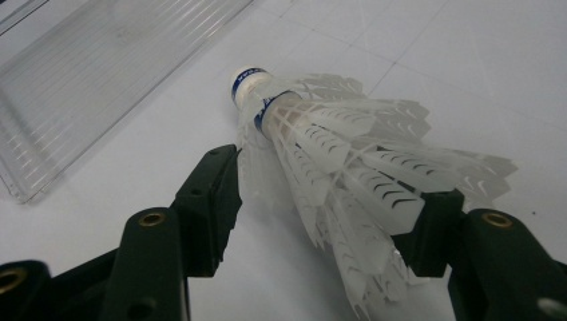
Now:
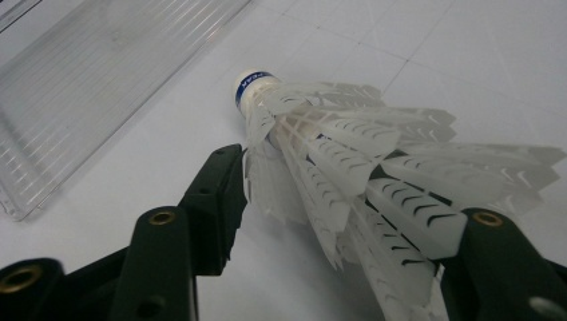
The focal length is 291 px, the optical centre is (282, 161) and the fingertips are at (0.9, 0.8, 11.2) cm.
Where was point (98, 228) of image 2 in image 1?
[98, 212]
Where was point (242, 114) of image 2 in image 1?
[237, 106]
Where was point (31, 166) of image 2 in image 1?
[36, 153]
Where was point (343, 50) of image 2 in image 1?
[335, 51]
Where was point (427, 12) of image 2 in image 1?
[415, 19]
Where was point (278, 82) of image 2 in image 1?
[271, 77]
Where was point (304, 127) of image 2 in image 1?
[293, 117]
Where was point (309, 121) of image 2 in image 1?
[298, 111]
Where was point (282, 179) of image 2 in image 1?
[271, 166]
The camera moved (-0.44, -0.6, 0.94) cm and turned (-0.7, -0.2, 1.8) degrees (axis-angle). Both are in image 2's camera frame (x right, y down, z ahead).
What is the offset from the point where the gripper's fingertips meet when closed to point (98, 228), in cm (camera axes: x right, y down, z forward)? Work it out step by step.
Same point in image 1: (98, 212)
Lens distortion: small
With the camera's turn undone = (98, 212) rotated by (0.7, 0.2, -1.8) degrees = (101, 214)
Parallax in y = 214 − 228 = -14 px
Pixels from centre = 214 − 161 = 53 px
Depth = (focal length × move down − pixels from centre × move ahead) / parallax = (291 × (-0.6) − 53 × 0.94) / (-14) = (-174.6 − 49.82) / (-14) = -224.42 / (-14) = 16.0 cm
Right of the camera = (x − centre x) × depth / focal length = (98 − 282) × 16.0 / 291 = -10.1 cm
Down from the camera = (y − centre y) × depth / focal length = (228 − 161) × 16.0 / 291 = 3.7 cm
From the fingertips = (right, down, depth) − fingertips = (-10.1, 3.7, 16.0) − (0.9, 0.8, 11.2) = (-11.0, 2.9, 4.8) cm
Between the fingers? no
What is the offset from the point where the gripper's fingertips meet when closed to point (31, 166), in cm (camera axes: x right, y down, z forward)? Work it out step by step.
Same point in image 1: (36, 153)
Lens distortion: small
With the camera's turn undone = (36, 153) rotated by (0.7, 0.2, -1.8) degrees = (37, 157)
Parallax in y = 157 − 166 = -9 px, too small to triangulate
Estimated depth ≈ 18.2 cm
Right of the camera ≈ -15.9 cm
Down from the camera ≈ 0.3 cm
From the fingertips = (right, down, depth) − fingertips = (-15.9, 0.3, 18.2) − (0.9, 0.8, 11.2) = (-16.8, -0.5, 7.0) cm
Between the fingers? no
